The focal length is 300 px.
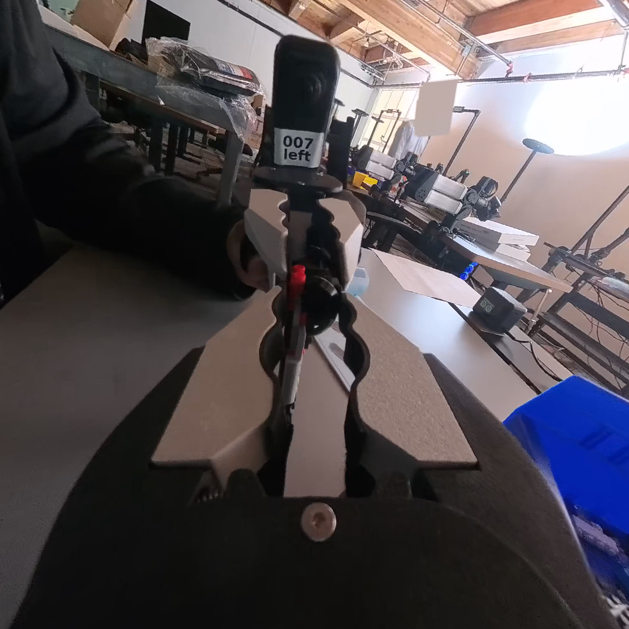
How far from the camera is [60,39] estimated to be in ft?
4.194

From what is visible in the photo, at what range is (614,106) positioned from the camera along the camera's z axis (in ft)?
10.798

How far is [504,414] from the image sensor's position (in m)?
0.336

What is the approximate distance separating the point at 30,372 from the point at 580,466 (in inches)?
16.49

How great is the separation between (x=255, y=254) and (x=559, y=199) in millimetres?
4802

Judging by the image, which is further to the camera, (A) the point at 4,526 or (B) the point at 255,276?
(B) the point at 255,276

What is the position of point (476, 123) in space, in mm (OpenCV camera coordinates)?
(2656, -3141, 4834)

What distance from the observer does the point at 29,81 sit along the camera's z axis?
9.44 inches

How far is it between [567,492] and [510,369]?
0.687ft

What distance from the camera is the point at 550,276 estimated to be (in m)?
1.454

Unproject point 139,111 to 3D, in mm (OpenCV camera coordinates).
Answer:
(-1296, -1509, 2232)

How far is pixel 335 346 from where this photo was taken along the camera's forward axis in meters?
0.323

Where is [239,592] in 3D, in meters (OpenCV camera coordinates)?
(-0.011, 0.040, 0.042)

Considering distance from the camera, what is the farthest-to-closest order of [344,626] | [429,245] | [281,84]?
1. [429,245]
2. [281,84]
3. [344,626]

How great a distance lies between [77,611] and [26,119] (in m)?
0.361

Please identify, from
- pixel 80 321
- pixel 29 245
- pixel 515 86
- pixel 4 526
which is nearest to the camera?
pixel 4 526

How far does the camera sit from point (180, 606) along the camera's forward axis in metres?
0.041

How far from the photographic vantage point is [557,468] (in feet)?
0.833

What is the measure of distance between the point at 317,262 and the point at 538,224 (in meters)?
4.839

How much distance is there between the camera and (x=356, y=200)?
23.0cm

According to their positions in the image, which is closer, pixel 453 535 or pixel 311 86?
pixel 453 535

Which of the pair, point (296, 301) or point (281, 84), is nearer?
point (296, 301)

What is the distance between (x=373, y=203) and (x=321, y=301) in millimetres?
1900
